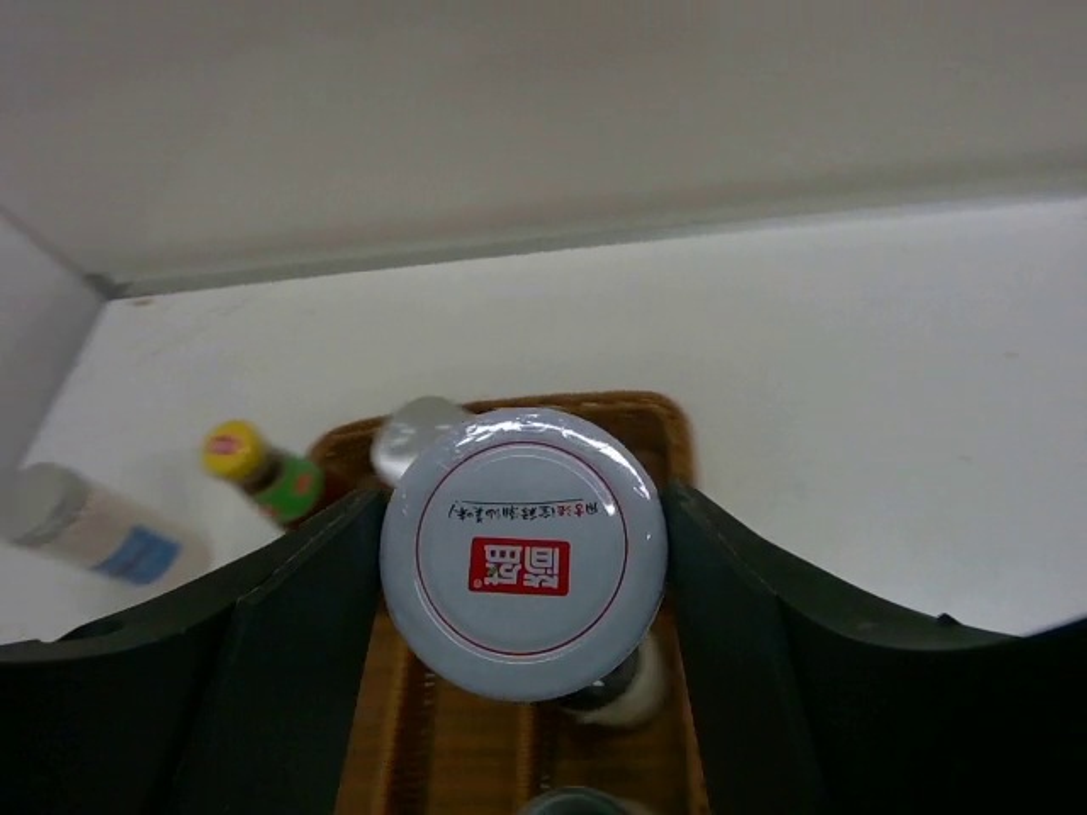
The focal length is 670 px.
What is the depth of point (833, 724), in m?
0.061
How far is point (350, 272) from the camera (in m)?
0.697
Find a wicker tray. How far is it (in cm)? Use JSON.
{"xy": [435, 747], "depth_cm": 43.2}
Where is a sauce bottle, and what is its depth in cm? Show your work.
Pixel: (284, 483)
Opposite edges: (255, 503), (285, 452)
Size in the image = √((285 − 255)² + (503 − 452)²) = 59 px
Actual size ≈ 3.3 cm
Depth = focal length × actual size ÷ size in the image = 670 × 3.3 ÷ 59 = 37.5 cm
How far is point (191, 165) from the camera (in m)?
0.634
